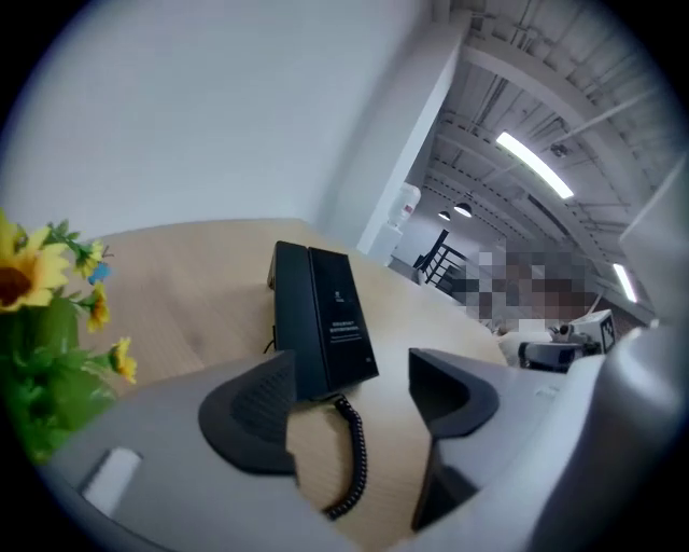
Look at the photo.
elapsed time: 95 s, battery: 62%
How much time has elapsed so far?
95 seconds

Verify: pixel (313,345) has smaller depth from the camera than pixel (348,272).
Yes.

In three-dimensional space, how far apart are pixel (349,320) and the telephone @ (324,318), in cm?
3.4 centimeters.

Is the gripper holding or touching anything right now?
Nothing, as far as I can see

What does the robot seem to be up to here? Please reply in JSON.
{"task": "reaching for the black device on the table", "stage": "approaching"}

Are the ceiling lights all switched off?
No, they're on

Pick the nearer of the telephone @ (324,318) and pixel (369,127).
The telephone @ (324,318).

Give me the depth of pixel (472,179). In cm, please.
304.3 centimeters.

